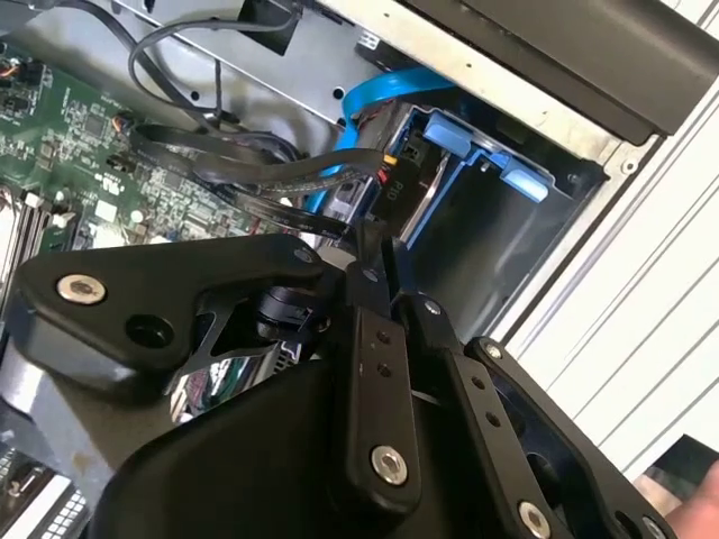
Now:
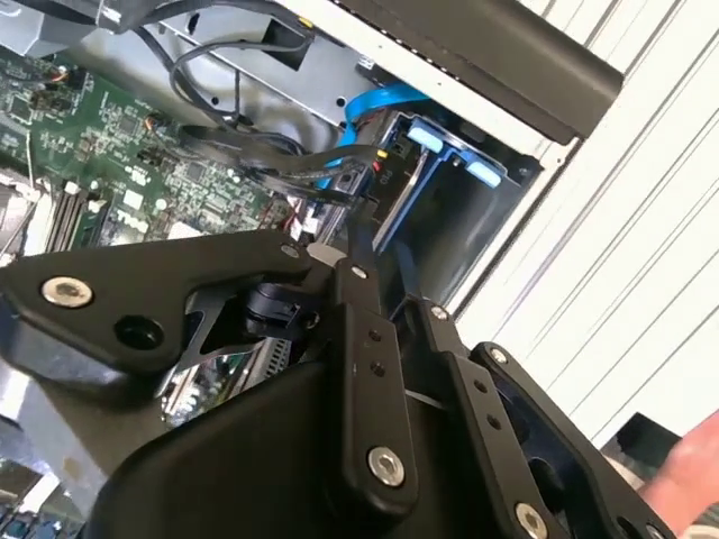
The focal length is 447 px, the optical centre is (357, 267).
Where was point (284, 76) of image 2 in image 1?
[268, 63]
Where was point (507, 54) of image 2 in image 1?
[563, 21]
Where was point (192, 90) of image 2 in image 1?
[168, 84]
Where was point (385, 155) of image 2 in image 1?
[394, 161]
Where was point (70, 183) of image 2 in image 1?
[30, 195]
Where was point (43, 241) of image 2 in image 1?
[7, 260]
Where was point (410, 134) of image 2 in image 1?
[427, 133]
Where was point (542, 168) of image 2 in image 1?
[606, 177]
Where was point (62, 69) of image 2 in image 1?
[14, 61]
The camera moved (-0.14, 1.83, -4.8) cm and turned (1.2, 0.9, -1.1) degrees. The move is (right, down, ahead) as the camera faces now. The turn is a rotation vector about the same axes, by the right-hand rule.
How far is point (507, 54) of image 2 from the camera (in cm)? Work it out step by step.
In image 1: (563, 21)
Lens distortion: small
With the camera's turn undone = (563, 21) rotated by (-1.2, -0.9, 1.1) degrees = (557, 39)
Disparity in x = 557 - 507 = 50 px
Pixels from centre = 557 - 357 = 200 px
Depth = (focal length * move right - pixels from centre * move ahead) / disparity = (447 * (-0.14) - 200 * (-4.8)) / 50 = (-62.58 - (-960)) / 50 = 897.42 / 50 = 17.9 cm
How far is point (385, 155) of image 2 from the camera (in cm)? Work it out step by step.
In image 1: (394, 161)
Lens distortion: small
With the camera's turn undone = (394, 161) rotated by (-1.2, -0.9, 1.1) degrees = (389, 172)
Disparity in y = 172 - 155 = 17 px
Pixels from centre = 172 - 267 = -95 px
Depth = (focal length * move down - pixels from centre * move ahead) / disparity = (447 * 1.83 - (-95) * (-4.8)) / 17 = (818.01 - 456) / 17 = 362.01 / 17 = 21.3 cm
